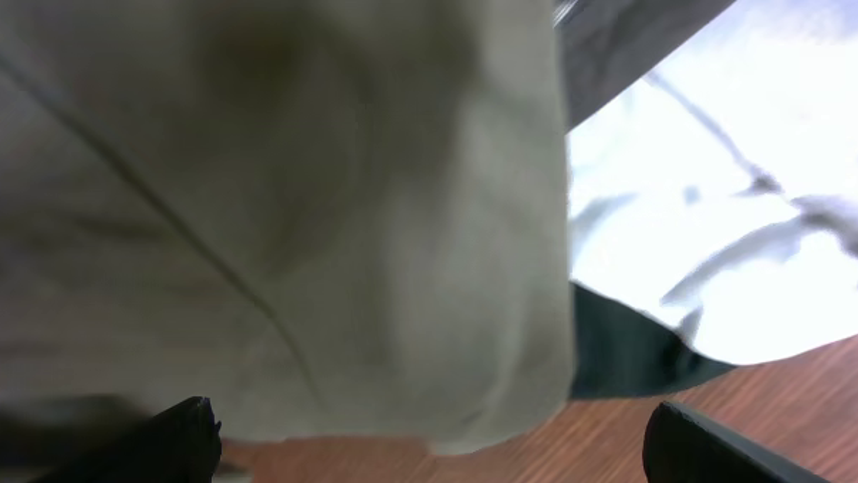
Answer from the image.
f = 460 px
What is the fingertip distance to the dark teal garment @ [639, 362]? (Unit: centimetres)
9.7
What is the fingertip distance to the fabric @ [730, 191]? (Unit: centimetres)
10.9
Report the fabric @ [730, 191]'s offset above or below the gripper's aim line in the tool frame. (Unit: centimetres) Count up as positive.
3.3
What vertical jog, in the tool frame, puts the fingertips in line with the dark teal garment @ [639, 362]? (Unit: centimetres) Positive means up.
-2.9
